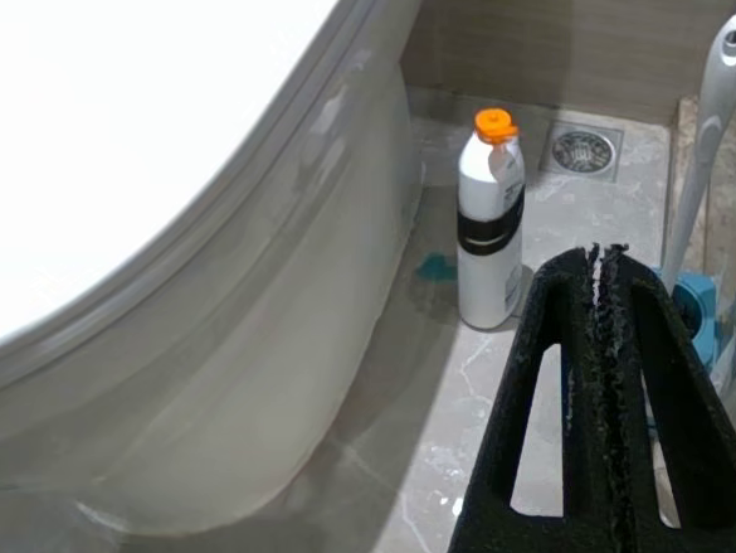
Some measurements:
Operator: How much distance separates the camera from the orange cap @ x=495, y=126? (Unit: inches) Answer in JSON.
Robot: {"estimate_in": 26.6}
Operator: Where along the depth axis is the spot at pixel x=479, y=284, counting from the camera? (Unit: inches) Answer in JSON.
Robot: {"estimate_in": 31.2}
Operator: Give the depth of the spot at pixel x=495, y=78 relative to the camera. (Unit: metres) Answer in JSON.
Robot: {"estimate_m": 1.036}
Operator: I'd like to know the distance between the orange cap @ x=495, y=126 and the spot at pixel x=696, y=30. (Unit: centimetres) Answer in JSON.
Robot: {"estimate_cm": 39.5}
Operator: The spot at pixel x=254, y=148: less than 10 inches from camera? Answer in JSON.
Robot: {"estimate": false}
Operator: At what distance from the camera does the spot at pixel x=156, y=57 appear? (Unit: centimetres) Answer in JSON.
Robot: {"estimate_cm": 48.5}
